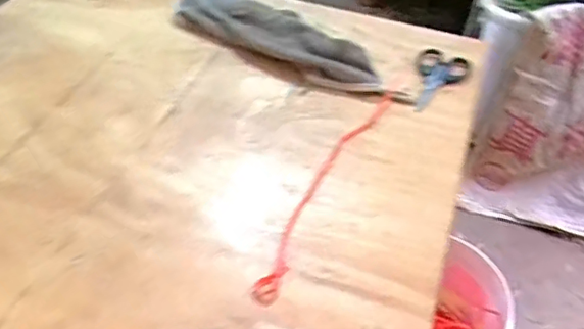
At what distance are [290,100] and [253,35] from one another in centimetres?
10.8

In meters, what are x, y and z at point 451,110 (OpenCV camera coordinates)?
(0.176, -0.059, 0.641)

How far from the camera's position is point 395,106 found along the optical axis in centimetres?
65.3

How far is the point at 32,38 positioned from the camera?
0.710 m

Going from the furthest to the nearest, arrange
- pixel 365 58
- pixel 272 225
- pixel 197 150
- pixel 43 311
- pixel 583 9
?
pixel 583 9, pixel 365 58, pixel 197 150, pixel 272 225, pixel 43 311

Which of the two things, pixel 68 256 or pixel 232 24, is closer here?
pixel 68 256

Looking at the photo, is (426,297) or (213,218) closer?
(426,297)

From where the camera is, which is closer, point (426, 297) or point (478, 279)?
point (426, 297)

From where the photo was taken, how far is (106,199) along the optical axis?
52.7 centimetres

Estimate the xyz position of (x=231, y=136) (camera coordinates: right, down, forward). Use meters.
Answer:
(-0.063, -0.029, 0.599)

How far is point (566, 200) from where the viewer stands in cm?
123.5

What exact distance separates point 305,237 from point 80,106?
29.0 centimetres

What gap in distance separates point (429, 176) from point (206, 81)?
269mm

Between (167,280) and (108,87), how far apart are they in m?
0.271

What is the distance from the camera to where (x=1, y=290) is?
17.89 inches

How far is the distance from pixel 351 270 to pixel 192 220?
0.146 m

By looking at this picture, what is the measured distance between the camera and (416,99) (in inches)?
25.78

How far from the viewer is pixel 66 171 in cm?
54.9

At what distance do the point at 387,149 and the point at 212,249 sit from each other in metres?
0.213

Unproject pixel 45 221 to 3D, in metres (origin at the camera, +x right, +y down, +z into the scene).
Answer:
(-0.215, 0.049, 0.507)

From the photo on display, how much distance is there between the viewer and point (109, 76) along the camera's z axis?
2.163ft

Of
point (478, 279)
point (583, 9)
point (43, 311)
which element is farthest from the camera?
point (583, 9)

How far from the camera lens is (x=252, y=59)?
2.251 feet
